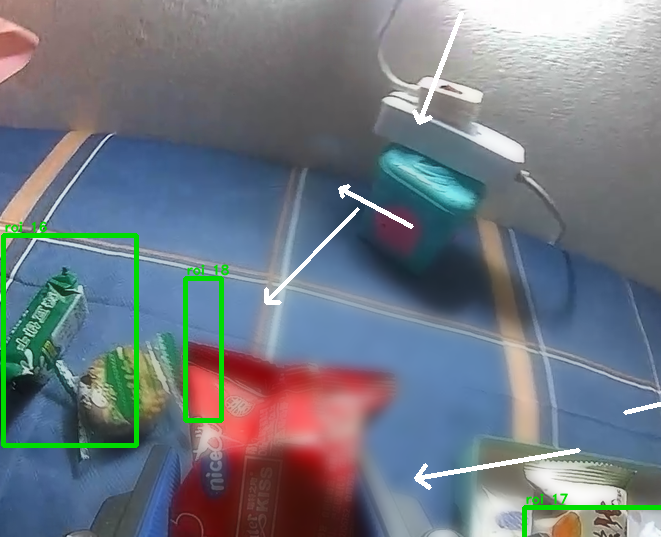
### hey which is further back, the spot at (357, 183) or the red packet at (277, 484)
That's the spot at (357, 183).

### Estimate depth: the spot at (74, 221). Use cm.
About 32.2 cm.

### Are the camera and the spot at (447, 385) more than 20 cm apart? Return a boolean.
True

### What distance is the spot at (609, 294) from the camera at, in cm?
Approximately 47.8 cm.

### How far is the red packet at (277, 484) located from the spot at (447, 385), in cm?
~24.2 cm

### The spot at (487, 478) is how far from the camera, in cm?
Looks like 27.0 cm.

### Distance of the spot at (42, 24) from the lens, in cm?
It's about 31.7 cm away.

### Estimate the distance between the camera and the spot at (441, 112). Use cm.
32.6 cm or so.

